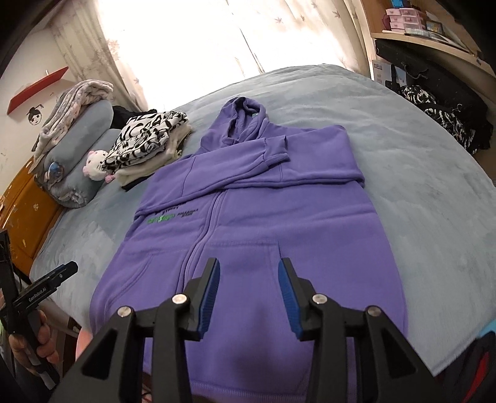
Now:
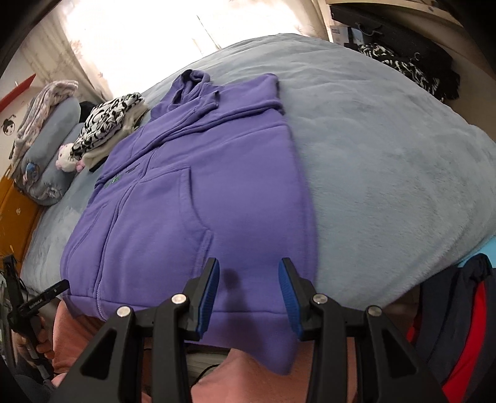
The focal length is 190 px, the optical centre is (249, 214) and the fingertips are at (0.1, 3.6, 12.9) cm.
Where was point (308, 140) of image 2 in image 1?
[394, 233]
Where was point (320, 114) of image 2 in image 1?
[399, 197]
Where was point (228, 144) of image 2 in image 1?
[321, 226]
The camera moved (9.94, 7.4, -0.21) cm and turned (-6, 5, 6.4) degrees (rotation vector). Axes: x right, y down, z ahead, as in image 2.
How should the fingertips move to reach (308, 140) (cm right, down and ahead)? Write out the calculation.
In image 1: (394, 233)
Lens distortion: too large to triangulate
Estimated depth ~ 21.3 cm
Right of the camera ~ 7.3 cm
Down from the camera ~ -9.0 cm
From the fingertips = (right, down, depth) - fingertips = (7.3, -9.0, 21.3) - (0.1, 3.6, 12.9) = (7.2, -12.6, 8.4) cm
Between the fingers? no
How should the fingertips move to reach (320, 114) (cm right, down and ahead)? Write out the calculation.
In image 1: (399, 197)
Lens distortion: too large to triangulate
Estimated depth ~ 23.9 cm
Right of the camera ~ 10.5 cm
Down from the camera ~ -14.7 cm
From the fingertips = (right, down, depth) - fingertips = (10.5, -14.7, 23.9) - (0.1, 3.6, 12.9) = (10.4, -18.3, 11.0) cm
Between the fingers? no
